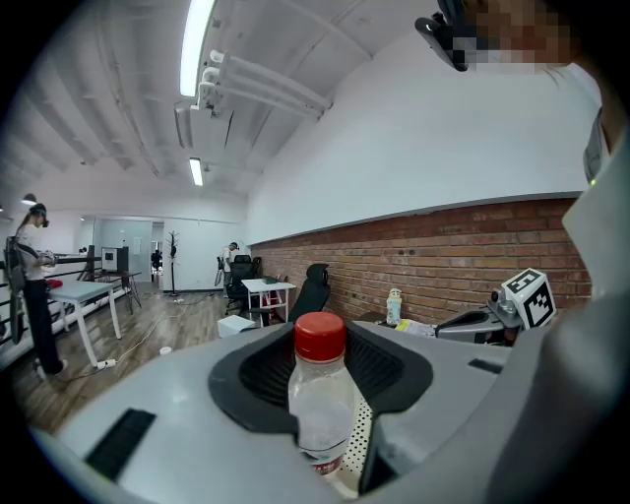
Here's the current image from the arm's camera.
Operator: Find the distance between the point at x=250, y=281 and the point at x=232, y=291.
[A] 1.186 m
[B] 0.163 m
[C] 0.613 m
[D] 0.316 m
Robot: [C] 0.613 m
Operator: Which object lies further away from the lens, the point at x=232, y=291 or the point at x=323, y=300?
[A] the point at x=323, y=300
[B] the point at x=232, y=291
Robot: [B] the point at x=232, y=291
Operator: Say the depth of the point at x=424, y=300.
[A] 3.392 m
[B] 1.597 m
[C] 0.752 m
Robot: [C] 0.752 m
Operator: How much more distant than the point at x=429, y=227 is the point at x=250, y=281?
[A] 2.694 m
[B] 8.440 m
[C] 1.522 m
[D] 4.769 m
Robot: [C] 1.522 m
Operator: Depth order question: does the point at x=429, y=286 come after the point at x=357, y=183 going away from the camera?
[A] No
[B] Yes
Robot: [A] No
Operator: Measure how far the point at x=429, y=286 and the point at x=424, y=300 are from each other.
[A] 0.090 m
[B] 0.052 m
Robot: [A] 0.090 m
